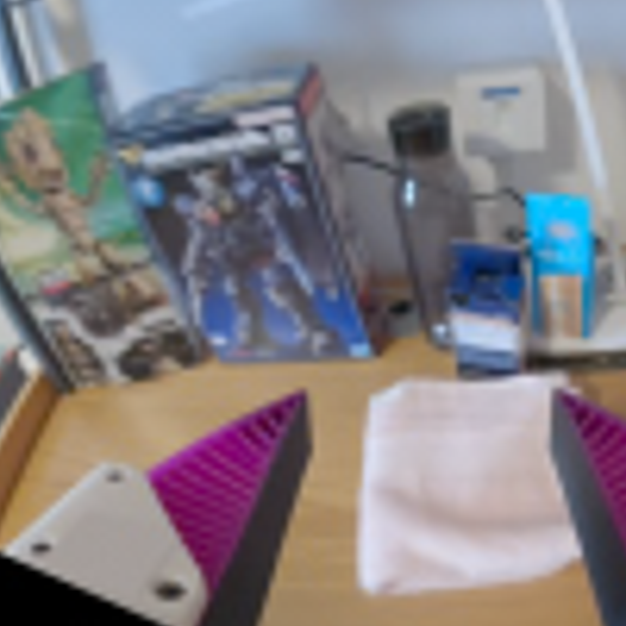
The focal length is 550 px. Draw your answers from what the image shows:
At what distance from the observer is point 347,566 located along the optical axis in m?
0.43

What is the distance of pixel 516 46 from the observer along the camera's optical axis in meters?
0.50

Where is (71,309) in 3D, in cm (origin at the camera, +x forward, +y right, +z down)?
(61.6, -29.1, 1.1)

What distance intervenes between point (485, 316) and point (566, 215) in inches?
4.39

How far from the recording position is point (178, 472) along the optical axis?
12.1cm

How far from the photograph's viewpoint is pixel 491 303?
1.492 ft

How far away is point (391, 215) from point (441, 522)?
15.46 inches

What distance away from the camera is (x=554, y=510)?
0.37 metres

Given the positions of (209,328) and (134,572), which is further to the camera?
(209,328)

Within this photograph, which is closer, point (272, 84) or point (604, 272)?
point (272, 84)

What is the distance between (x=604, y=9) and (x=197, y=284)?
52.1 cm

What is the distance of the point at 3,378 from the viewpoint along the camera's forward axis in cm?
95.5

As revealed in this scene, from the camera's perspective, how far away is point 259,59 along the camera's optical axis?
1.865 ft

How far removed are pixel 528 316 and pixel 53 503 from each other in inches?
21.93

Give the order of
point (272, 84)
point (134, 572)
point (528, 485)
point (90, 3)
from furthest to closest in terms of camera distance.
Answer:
point (90, 3) > point (272, 84) > point (528, 485) > point (134, 572)

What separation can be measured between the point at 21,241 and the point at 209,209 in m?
0.26

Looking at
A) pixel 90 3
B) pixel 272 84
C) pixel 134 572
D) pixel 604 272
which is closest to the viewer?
pixel 134 572

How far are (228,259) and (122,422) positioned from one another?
0.854 ft

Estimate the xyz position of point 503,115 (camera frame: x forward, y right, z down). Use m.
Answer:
(0.503, 0.191, -0.196)

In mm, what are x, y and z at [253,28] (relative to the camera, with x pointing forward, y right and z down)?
(546, -76, -307)

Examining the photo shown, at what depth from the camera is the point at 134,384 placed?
2.221 feet

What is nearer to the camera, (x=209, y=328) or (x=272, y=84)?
(x=272, y=84)

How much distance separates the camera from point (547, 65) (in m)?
0.50
